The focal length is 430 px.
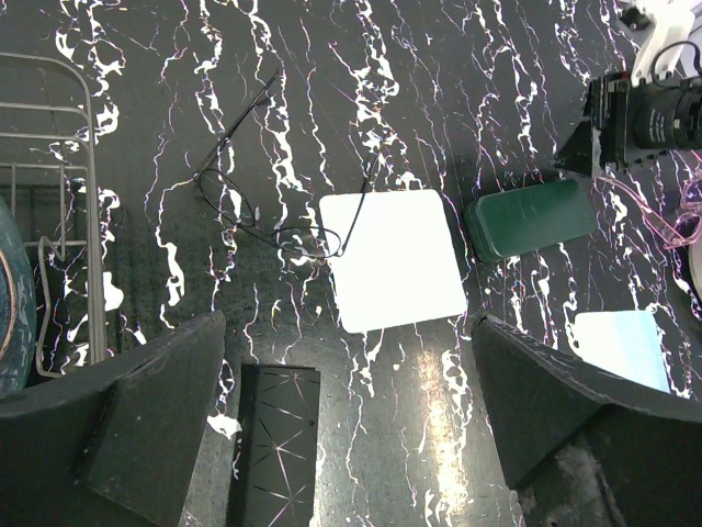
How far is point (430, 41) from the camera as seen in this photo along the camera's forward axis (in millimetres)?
518

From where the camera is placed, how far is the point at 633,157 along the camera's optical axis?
424mm

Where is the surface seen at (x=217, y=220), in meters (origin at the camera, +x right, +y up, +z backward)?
(-0.118, 0.042, -0.374)

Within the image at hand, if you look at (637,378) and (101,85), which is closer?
(101,85)

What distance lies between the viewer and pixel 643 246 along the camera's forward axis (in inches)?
22.25

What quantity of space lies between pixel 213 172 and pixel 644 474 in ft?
1.25

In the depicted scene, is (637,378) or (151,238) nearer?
(151,238)

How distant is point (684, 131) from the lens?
37.4cm

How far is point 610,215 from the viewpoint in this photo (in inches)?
21.94

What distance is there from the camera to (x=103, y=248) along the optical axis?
33.7 centimetres

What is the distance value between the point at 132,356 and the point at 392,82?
0.46 metres

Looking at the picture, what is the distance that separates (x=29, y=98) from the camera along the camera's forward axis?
0.34 meters

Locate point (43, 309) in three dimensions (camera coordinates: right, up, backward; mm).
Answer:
(-228, -31, -312)

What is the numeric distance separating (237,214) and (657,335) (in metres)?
0.53

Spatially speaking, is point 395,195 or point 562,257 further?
point 562,257

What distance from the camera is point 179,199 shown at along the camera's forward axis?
36.7 centimetres

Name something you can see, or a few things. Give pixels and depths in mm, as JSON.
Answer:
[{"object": "black case", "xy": [275, 440], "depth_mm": 316}]

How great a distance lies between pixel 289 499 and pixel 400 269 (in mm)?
224
